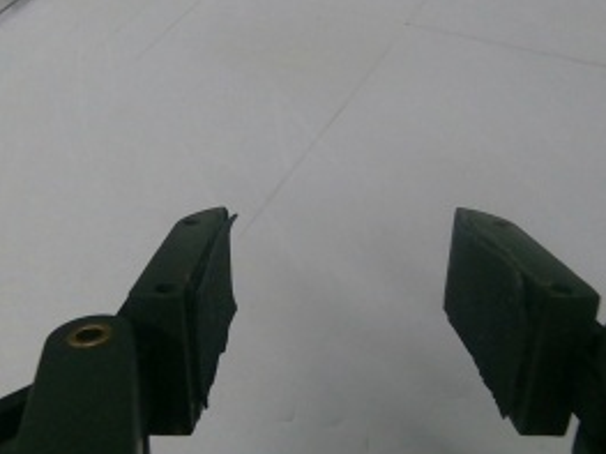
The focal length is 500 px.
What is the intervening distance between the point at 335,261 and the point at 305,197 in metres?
0.031

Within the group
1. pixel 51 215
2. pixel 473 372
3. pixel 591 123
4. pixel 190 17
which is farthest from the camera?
pixel 190 17

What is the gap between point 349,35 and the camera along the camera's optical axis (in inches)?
9.51

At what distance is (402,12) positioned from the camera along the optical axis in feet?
0.805

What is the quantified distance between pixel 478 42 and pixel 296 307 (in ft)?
0.483

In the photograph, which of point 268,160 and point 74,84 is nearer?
point 268,160

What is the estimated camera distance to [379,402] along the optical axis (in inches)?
5.63

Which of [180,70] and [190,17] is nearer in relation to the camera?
[180,70]

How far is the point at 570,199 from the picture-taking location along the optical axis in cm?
17.0

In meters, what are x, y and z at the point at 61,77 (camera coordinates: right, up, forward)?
(-0.128, 0.079, 0.265)

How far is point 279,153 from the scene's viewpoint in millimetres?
206

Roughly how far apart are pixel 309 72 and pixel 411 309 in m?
0.126

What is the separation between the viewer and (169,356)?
7.2 centimetres

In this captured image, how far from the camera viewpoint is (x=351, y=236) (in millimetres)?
177

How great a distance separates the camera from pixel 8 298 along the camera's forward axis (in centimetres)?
18.8

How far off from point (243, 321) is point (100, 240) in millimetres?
72

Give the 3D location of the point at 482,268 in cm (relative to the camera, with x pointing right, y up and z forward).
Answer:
(3.1, -0.7, 8.7)

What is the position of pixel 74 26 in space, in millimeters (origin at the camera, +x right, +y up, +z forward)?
(-133, 117, 292)

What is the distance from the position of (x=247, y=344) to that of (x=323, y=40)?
15.5cm

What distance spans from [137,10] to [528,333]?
11.35 inches

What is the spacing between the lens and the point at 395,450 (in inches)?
5.32

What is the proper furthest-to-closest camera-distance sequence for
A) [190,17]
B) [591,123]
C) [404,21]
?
[190,17] > [404,21] > [591,123]

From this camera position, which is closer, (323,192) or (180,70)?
(323,192)
